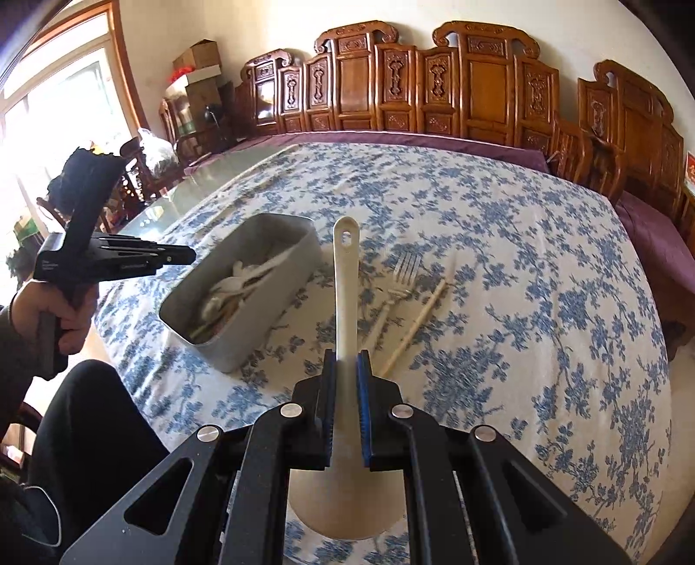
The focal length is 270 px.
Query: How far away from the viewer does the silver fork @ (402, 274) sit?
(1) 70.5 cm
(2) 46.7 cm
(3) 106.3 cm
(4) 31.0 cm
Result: (4) 31.0 cm
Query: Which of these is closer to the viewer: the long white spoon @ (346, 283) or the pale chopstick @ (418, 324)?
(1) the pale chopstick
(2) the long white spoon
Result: (2) the long white spoon
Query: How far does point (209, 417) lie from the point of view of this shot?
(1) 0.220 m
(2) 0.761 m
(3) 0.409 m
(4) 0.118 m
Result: (1) 0.220 m
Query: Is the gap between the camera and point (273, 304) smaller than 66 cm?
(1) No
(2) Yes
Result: (2) Yes
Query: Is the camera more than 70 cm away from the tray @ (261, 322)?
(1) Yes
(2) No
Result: (2) No
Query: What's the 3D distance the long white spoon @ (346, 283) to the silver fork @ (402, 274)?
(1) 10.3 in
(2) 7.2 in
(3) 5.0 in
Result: (2) 7.2 in
